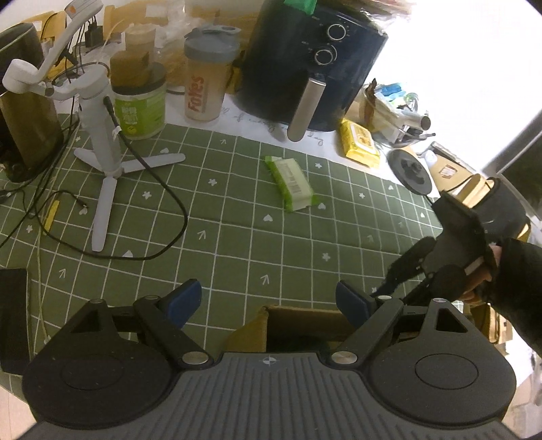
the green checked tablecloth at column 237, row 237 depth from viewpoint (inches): 14
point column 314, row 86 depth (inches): 14
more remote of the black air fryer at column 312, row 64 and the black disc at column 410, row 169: black disc
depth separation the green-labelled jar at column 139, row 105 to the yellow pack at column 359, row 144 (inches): 7
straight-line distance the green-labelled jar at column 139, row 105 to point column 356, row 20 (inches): 15
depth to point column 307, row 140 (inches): 20
